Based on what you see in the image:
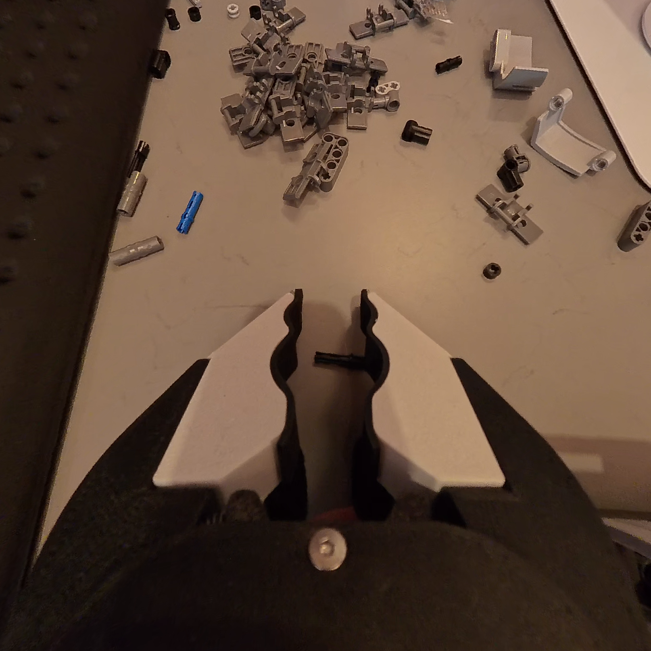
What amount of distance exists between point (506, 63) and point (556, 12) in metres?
0.07

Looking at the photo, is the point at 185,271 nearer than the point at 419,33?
Yes

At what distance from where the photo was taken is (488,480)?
0.06 metres

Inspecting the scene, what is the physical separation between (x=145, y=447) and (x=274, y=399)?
0.093 feet

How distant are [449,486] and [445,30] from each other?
27.5 cm

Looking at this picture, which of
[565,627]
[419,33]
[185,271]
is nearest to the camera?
[565,627]

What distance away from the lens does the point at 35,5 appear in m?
0.19

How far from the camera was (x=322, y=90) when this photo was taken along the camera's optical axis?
0.17 metres

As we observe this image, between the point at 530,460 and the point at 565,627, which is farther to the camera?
the point at 530,460

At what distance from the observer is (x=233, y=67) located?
20.3cm

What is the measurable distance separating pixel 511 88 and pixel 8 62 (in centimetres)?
27.9

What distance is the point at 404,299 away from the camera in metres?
0.16

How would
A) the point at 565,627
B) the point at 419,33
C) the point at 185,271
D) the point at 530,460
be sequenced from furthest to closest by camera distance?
the point at 419,33
the point at 185,271
the point at 530,460
the point at 565,627

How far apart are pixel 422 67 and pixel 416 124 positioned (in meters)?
0.05

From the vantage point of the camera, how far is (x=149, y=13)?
0.20m

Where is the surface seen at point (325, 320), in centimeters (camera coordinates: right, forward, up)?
(0.0, 15.8, 0.3)

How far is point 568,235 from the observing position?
0.554 ft

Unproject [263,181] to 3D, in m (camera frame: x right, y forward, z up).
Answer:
(-0.034, 0.180, 0.080)

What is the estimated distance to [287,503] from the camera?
13.6 cm

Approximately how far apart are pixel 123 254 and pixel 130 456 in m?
0.13

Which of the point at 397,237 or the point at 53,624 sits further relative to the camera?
the point at 397,237

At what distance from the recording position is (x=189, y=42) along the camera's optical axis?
0.685 ft

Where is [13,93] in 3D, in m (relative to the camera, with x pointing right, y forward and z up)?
(-0.160, 0.170, 0.119)
